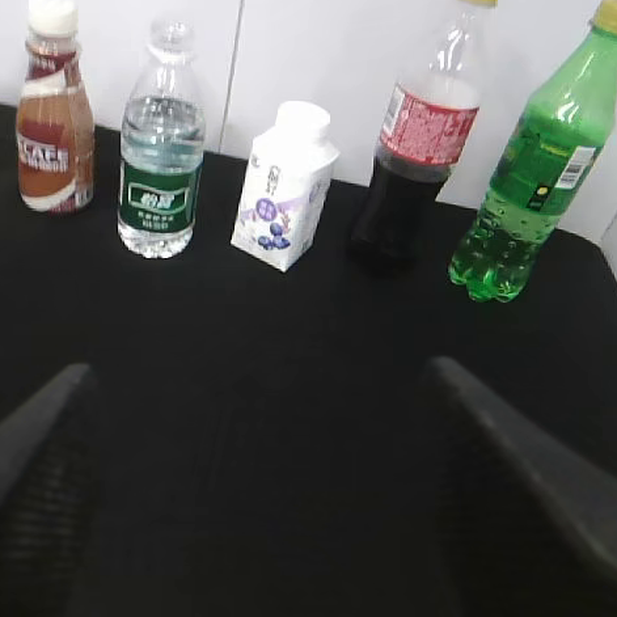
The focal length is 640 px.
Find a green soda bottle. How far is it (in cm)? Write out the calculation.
Pixel: (529, 151)
Endpoints: (515, 130), (590, 167)
Span in pixels = √((590 - 515)² + (167 - 130)²) = 84 px
Real span ≈ 5.6 cm
Distance = focal length × real span / span in pixels = 640 × 5.6 / 84 = 42.7 cm
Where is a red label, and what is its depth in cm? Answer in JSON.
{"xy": [410, 151], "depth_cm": 45.7}
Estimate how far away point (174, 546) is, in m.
0.317
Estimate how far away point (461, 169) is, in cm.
63.7
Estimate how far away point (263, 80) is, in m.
0.606
